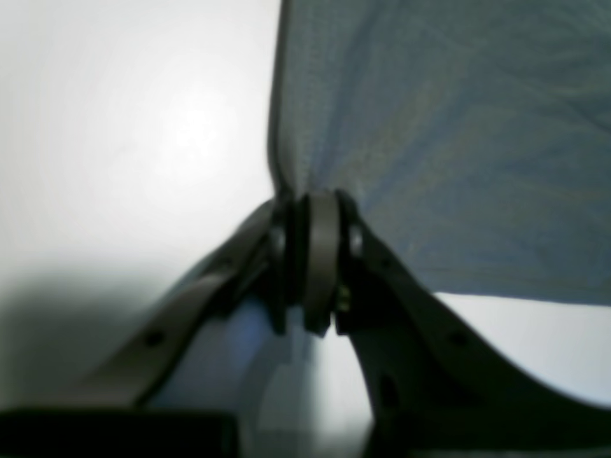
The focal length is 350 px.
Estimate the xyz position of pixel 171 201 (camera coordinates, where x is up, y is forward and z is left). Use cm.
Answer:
(1.0, 12.2, 4.7)

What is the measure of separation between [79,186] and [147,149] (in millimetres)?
24

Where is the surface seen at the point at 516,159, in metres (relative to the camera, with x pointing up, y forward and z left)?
(0.032, 0.159, -0.098)

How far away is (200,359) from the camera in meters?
0.064

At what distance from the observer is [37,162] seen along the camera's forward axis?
0.107 m

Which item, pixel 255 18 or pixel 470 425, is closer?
pixel 470 425

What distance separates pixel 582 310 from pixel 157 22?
0.846 ft

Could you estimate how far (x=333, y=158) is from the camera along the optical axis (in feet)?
0.427

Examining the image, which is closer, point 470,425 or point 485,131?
point 470,425

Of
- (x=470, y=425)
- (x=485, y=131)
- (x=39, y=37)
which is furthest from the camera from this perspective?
(x=485, y=131)

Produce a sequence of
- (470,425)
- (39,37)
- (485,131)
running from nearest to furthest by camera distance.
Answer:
(470,425) < (39,37) < (485,131)

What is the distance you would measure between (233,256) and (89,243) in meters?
0.060

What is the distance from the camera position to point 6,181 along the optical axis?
10.5 cm

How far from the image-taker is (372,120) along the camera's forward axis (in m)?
0.135

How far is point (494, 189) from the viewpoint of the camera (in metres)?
0.157

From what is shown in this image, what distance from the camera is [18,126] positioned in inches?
4.13

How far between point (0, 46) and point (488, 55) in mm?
179

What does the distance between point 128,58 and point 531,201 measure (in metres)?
0.179

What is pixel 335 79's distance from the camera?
0.128m

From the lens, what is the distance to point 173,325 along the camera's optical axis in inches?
2.49

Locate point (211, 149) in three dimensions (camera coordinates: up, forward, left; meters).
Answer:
(0.029, 0.125, 0.034)

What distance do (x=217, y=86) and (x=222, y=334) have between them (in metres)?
0.091

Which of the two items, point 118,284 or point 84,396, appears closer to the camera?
point 84,396
